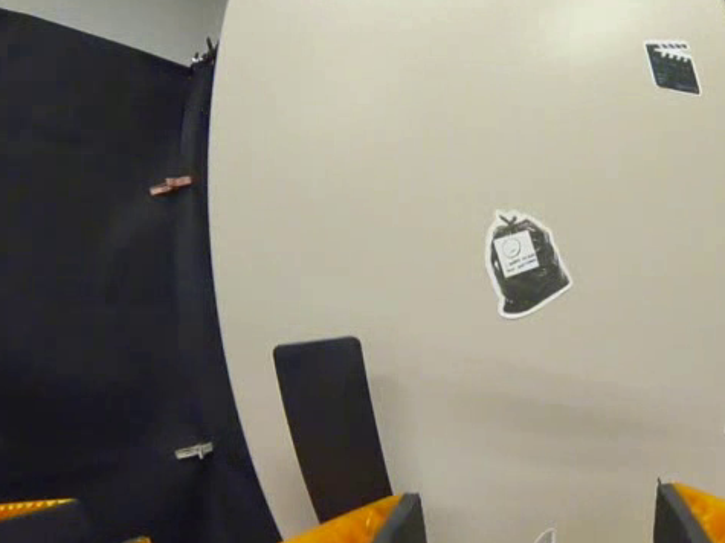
Find the depth of the spot at pixel (582, 122). (in millimeters)
231mm
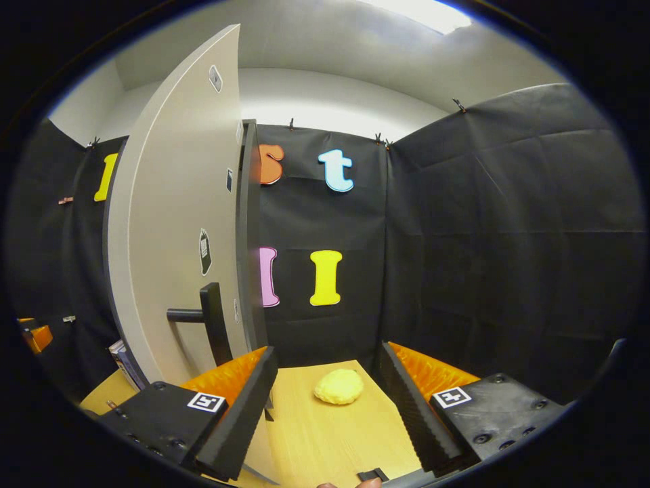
Find the depth of the spot at pixel (357, 291). (in millimeters)
1195mm
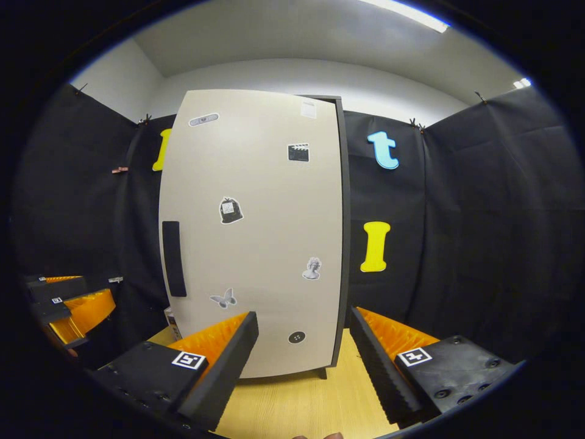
Find the depth of the spot at pixel (409, 234). (in millimeters)
1053mm
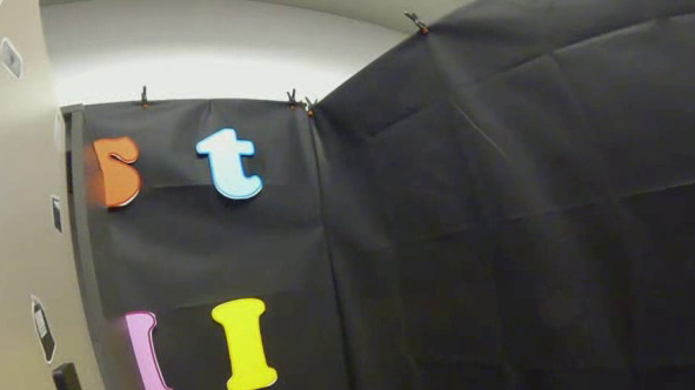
Find the depth of the spot at pixel (573, 387). (in millimeters)
583mm
